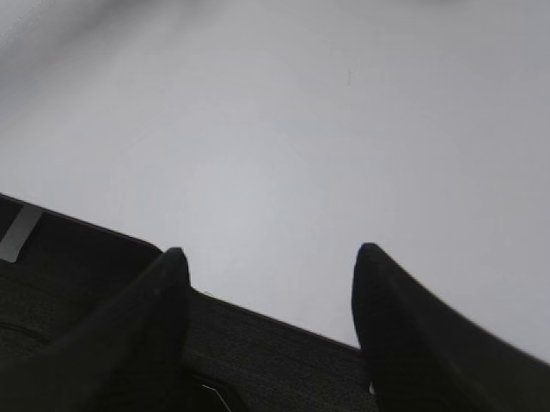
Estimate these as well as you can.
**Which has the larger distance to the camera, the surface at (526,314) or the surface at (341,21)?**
surface at (341,21)

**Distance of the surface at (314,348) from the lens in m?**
0.952

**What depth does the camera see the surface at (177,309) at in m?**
0.107

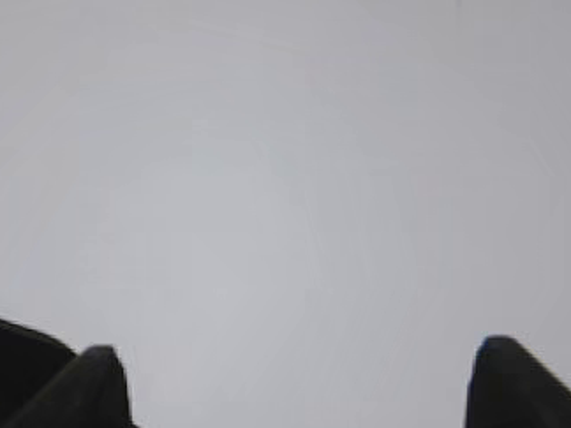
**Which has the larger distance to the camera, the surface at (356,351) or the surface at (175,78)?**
surface at (175,78)

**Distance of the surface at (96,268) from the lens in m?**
0.350

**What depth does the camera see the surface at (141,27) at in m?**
0.402

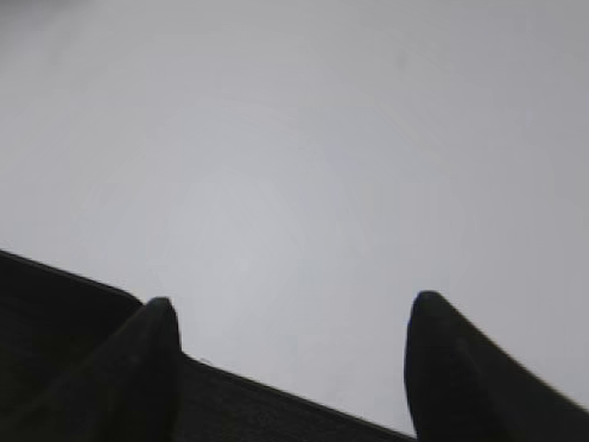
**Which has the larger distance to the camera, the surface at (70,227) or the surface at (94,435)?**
surface at (70,227)

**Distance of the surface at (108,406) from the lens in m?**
0.081

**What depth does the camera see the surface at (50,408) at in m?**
0.080

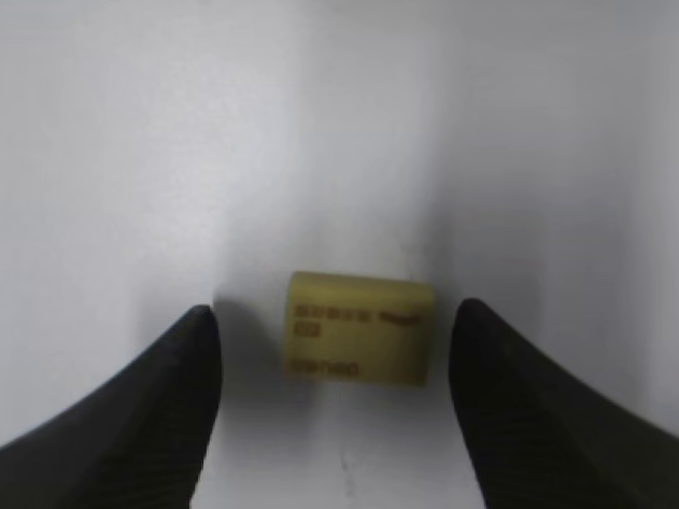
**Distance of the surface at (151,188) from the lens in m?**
0.112

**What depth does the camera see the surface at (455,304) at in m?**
0.119

